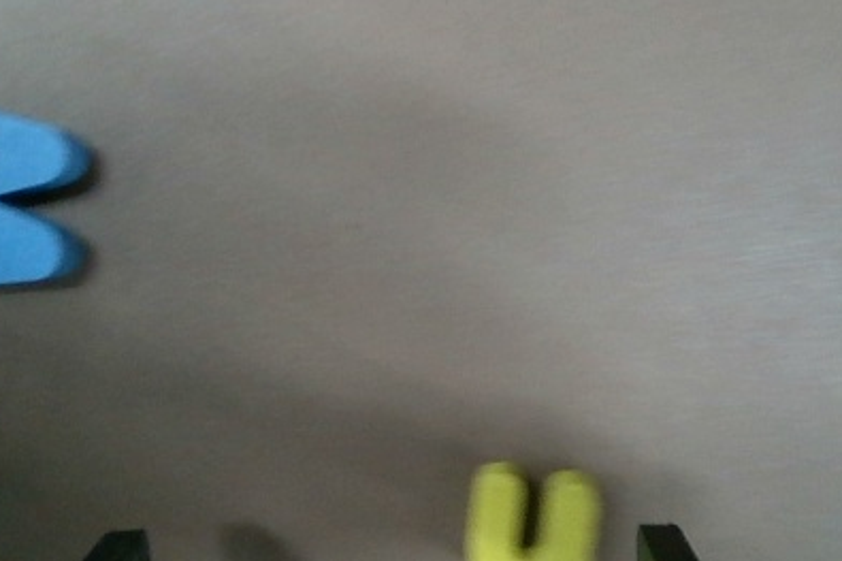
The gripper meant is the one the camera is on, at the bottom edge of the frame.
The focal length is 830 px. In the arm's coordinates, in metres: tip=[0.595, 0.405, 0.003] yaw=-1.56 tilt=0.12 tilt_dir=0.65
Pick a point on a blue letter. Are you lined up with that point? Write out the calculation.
Blue letter: at (15, 246)
Spot straight below the gripper: (399, 528)
Gap right in the picture ≈ -0.074 m
Gap up in the picture ≈ 0.059 m
Picture right, in the arm's axes = (cos(yaw), sin(yaw)) = (cos(-1.56), sin(-1.56)) = (0.011, -1.000)
Picture up, in the arm's axes = (-sin(yaw), cos(yaw)) = (1.000, 0.011)
Move = gap right * picture right + gap up * picture up = -0.074 * (0.011, -1.000) + 0.059 * (1.000, 0.011) = (0.058, 0.075) m
Goal = tip + move = (0.595, 0.405) + (0.058, 0.075) = (0.653, 0.480) m
Length of the move = sqrt(0.058^2 + 0.075^2) = 0.095 m
Lined up (within 0.02 m)? 0.095 >= 0.02, so no
